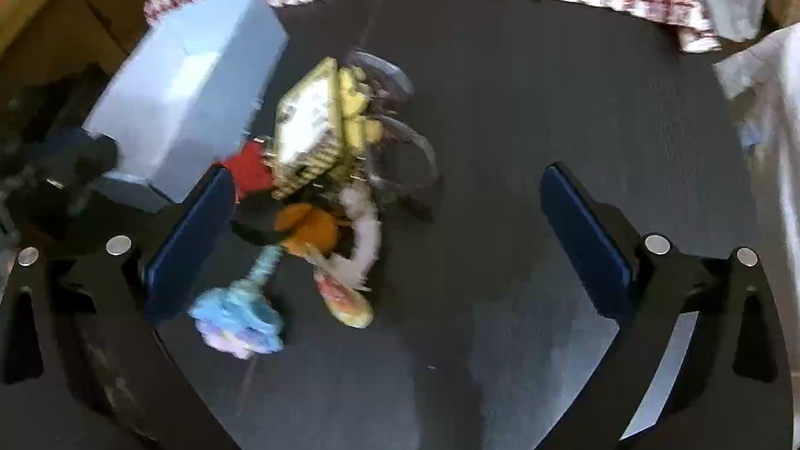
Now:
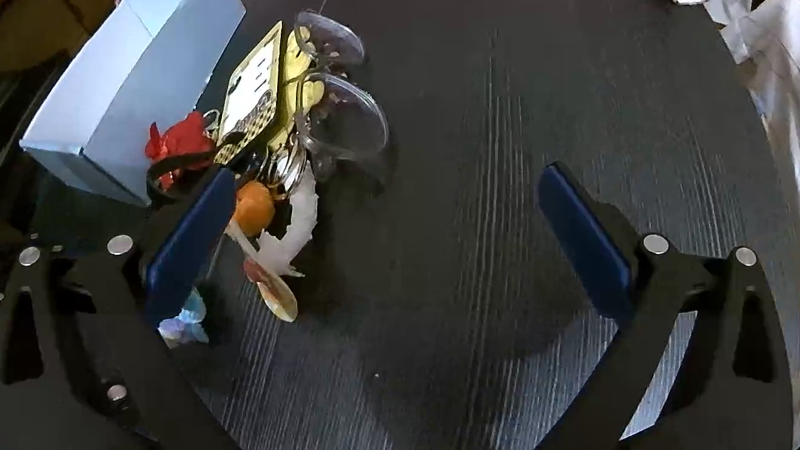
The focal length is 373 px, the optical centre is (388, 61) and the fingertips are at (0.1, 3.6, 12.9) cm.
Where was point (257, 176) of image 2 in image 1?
[319, 202]
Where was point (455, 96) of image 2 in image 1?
[494, 136]
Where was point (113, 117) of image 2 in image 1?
[177, 149]
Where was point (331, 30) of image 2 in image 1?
[379, 68]
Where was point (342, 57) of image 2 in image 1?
[392, 96]
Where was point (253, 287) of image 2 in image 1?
[323, 299]
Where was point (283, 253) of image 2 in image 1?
[353, 272]
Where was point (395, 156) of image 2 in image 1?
[442, 188]
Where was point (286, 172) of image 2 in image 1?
[349, 201]
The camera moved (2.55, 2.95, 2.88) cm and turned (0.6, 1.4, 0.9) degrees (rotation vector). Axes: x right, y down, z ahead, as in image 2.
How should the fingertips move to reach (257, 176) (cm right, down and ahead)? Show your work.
In image 1: (319, 202)
Lens distortion: too large to triangulate
Depth ≈ 18.1 cm
Right of the camera ≈ -6.9 cm
Down from the camera ≈ 6.0 cm
Offset = (right, down, depth) − fingertips = (-6.9, 6.0, 18.1) − (0.1, 3.6, 12.9) = (-7.0, 2.4, 5.2) cm
Is that point where the fingertips would close? no
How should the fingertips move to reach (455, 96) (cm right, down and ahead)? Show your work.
In image 1: (494, 136)
Lens distortion: small
With the camera's turn undone = (494, 136) rotated by (-0.6, -1.4, -0.9) degrees = (486, 138)
Parallax in y = 138 − 96 = 42 px
Pixels from centre = 138 − 61 = 77 px
Depth = (focal length × move down − pixels from centre × move ahead) / parallax = (373 × 2.95 − 77 × 2.88) / 42 = (1100.35 − 221.76) / 42 = 878.59 / 42 = 20.9 cm
Right of the camera = (x − centre x) × depth / focal length = (455 − 388) × 20.9 / 373 = 3.8 cm
Down from the camera = (y − centre y) × depth / focal length = (96 − 61) × 20.9 / 373 = 2.0 cm
Offset = (right, down, depth) − fingertips = (3.8, 2.0, 20.9) − (0.1, 3.6, 12.9) = (3.7, -1.6, 8.0) cm
Is that point where the fingertips would close? no
